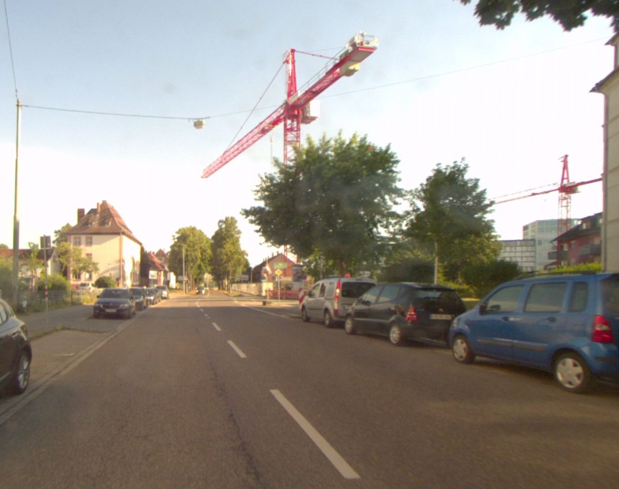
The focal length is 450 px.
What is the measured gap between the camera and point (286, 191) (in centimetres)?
2873

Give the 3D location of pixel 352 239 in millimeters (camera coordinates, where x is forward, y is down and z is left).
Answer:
(28582, -251, -2117)

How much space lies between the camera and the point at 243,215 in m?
28.6

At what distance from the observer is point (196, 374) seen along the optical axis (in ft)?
28.0

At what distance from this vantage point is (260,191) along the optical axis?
2793cm

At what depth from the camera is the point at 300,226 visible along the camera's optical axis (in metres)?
27.4

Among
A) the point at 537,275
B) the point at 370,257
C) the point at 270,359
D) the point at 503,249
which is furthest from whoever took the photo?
the point at 537,275

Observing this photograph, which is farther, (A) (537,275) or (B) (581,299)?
(A) (537,275)

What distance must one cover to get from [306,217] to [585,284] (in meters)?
19.9

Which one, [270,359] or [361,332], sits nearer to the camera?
[270,359]

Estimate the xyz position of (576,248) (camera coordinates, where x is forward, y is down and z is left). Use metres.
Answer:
(86.65, 1.42, -39.47)

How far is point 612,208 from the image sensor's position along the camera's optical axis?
109 ft

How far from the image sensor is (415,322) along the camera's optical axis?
37.7 ft

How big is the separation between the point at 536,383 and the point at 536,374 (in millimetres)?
144

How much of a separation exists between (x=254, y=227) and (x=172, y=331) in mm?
14671

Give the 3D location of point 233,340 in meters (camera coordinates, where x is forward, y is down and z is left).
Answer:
(13.96, 3.00, 2.43)

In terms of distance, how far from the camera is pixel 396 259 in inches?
1171

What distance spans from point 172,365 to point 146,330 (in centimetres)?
649

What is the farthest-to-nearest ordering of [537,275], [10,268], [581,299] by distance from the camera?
[537,275], [10,268], [581,299]

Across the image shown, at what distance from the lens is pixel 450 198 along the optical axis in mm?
19095

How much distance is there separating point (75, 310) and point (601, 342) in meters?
25.0

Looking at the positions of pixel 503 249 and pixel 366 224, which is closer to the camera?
pixel 366 224

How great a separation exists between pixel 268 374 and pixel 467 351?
360 centimetres
